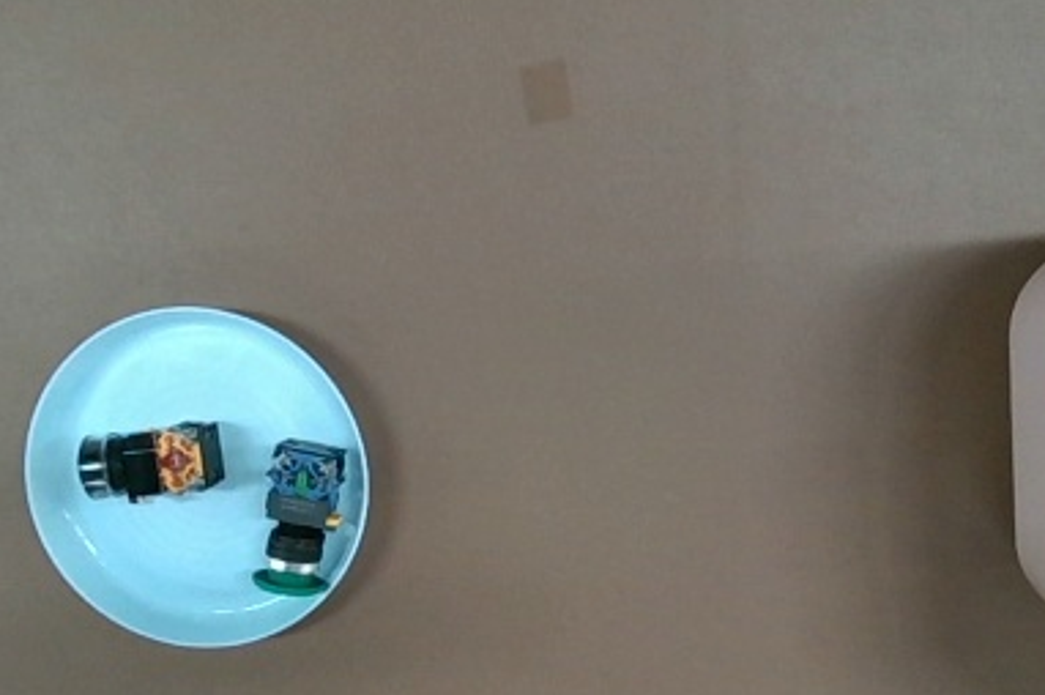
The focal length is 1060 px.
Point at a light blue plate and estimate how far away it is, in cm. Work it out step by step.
Pixel: (165, 565)
Endpoints: (25, 477), (365, 477)
Span in pixels = 365 - 25 = 340 px
Real span ≈ 18.3 cm
Depth = focal length × real span / span in pixels = 1060 × 18.3 / 340 = 57.1 cm
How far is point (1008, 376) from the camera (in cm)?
55.7
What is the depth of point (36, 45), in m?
0.550
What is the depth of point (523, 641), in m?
0.589
